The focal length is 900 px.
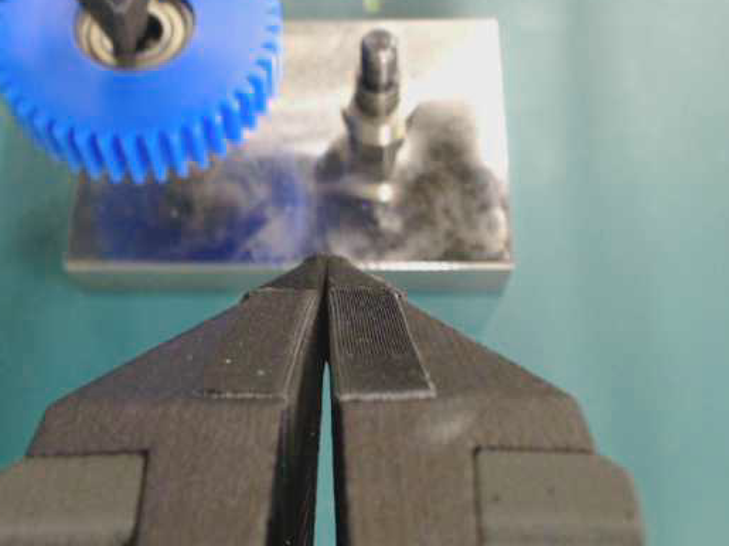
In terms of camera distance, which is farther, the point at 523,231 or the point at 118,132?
the point at 523,231

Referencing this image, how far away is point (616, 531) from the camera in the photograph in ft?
0.241

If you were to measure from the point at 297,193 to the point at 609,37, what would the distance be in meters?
0.145

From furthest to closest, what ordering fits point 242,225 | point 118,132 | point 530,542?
point 242,225, point 118,132, point 530,542

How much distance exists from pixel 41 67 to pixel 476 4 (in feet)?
0.625

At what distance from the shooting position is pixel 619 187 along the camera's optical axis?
0.331 m

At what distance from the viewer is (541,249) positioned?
322mm

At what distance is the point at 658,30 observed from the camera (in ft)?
1.168

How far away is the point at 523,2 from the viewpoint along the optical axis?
36.2 cm

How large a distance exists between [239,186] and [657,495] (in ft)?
0.558

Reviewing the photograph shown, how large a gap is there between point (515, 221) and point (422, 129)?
0.048m

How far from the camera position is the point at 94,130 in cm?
22.8

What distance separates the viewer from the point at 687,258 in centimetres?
32.0

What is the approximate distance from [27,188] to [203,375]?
0.866ft

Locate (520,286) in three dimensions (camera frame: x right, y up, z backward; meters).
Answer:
(0.054, -0.005, -0.317)

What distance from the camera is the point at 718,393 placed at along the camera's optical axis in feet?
0.991

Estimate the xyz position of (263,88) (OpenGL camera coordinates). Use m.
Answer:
(-0.028, 0.051, -0.246)

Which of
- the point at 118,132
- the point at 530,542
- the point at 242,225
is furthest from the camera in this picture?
the point at 242,225

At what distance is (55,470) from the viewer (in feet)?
0.255

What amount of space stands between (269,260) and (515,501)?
22.8 centimetres

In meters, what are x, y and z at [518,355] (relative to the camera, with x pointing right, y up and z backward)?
(0.052, -0.028, -0.307)

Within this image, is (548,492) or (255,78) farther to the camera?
(255,78)
